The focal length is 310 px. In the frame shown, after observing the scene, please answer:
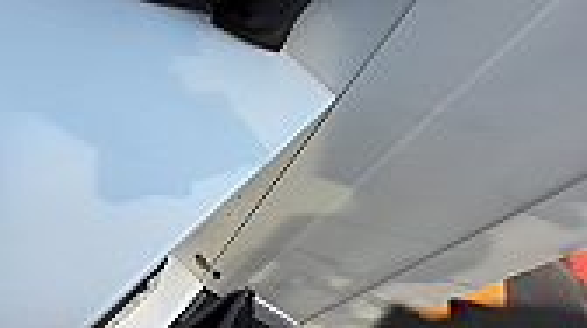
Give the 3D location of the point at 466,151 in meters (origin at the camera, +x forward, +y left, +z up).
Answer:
(0.392, -0.222, 0.027)

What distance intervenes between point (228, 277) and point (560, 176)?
72.4cm

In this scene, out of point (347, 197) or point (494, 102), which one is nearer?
point (494, 102)

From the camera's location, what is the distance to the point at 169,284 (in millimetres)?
852

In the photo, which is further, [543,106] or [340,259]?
[340,259]

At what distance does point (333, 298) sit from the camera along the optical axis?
2.297 ft

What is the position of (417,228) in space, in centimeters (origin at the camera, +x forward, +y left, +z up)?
(49.3, -20.2, -8.8)

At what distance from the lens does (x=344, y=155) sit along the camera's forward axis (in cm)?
46.6

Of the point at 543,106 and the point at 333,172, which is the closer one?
the point at 543,106

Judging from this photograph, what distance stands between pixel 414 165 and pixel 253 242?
0.395m

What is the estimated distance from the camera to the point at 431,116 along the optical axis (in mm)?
385

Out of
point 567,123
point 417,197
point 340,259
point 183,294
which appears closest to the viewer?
point 567,123

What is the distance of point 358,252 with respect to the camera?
581 mm

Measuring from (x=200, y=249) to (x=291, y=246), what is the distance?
0.274m

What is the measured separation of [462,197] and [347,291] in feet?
1.117

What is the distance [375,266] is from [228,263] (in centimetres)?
37.8

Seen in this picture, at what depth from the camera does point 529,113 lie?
340 millimetres

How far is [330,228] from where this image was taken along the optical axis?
22.46 inches

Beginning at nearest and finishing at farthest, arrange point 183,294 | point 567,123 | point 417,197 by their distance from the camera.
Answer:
point 567,123
point 417,197
point 183,294

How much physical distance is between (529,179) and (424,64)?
193 millimetres

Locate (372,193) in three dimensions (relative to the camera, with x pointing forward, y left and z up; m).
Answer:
(0.487, -0.129, -0.032)

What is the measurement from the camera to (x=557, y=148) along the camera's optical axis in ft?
1.141

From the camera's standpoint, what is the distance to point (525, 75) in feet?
1.057
